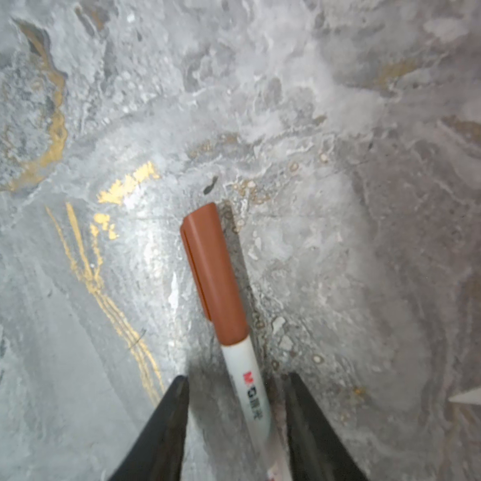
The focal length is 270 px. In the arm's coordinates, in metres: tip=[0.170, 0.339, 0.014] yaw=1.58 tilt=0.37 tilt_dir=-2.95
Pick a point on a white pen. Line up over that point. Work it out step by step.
White pen: at (251, 399)
Where the gripper would land: (240, 390)
Gap right in the picture ≈ 0.004 m
Gap up in the picture ≈ 0.003 m
Picture right, in the arm's axes = (cos(yaw), sin(yaw)) = (cos(1.58), sin(1.58)) = (-0.009, 1.000)
Picture up, in the arm's axes = (-sin(yaw), cos(yaw)) = (-1.000, -0.009)
Move = gap right × picture right + gap up × picture up = 0.004 × (-0.009, 1.000) + 0.003 × (-1.000, -0.009) = (-0.003, 0.004) m
New position = tip + move = (0.170, 0.339) + (-0.003, 0.004) = (0.167, 0.343) m
Distance to move = √((-0.003)² + 0.004²) = 0.005 m
Lined up before moving (within 0.02 m)? 0.005 < 0.02, so yes
